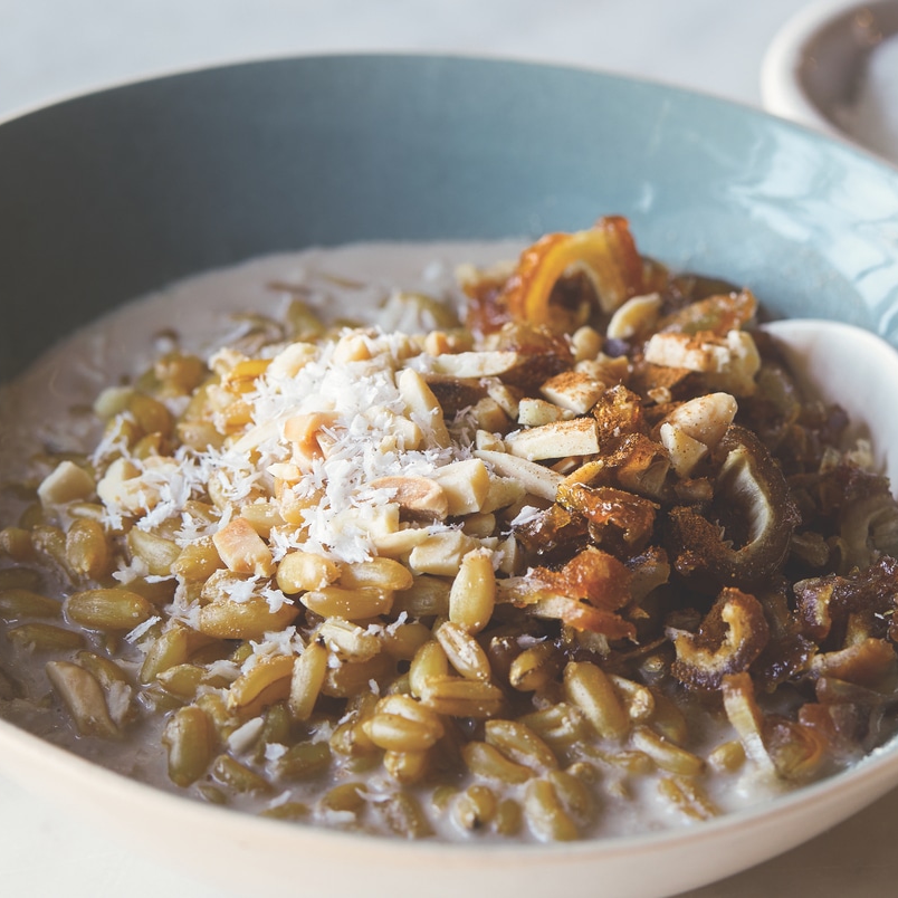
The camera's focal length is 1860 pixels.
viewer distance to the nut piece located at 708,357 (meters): 0.24
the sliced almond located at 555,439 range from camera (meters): 0.23
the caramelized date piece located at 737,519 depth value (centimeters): 23
